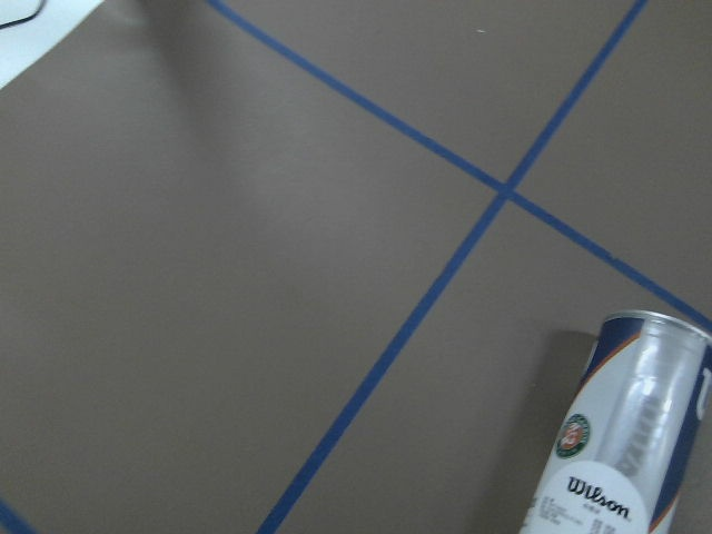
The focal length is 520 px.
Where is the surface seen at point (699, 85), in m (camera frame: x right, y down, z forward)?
(0.335, -0.180, 0.501)

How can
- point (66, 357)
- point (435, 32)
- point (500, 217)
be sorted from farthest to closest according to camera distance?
point (435, 32), point (500, 217), point (66, 357)

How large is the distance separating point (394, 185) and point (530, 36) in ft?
0.723

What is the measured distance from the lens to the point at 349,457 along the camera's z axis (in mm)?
361

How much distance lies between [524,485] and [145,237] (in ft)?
1.107

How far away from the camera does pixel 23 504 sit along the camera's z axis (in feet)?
1.103

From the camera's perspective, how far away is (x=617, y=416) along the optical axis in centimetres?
32.7

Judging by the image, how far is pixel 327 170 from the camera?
1.435 ft

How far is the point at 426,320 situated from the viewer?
1.308 feet

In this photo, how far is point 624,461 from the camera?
31.4cm

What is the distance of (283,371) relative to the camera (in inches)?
14.89

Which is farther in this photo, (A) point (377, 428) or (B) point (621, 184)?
(B) point (621, 184)

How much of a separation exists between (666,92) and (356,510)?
47.0 centimetres

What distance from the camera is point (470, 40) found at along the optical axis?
49.8 cm

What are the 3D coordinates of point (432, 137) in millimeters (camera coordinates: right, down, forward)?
(67, -117, 456)

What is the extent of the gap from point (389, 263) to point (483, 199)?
0.331 feet

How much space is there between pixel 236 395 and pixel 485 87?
0.349 m

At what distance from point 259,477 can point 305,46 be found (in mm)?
373

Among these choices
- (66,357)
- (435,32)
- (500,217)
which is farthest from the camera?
(435,32)

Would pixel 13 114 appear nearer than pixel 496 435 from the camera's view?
No

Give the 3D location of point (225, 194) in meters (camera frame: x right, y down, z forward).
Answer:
(-0.107, -0.062, 0.423)

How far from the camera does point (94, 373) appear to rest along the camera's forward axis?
1.207ft

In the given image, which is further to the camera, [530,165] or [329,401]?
[530,165]
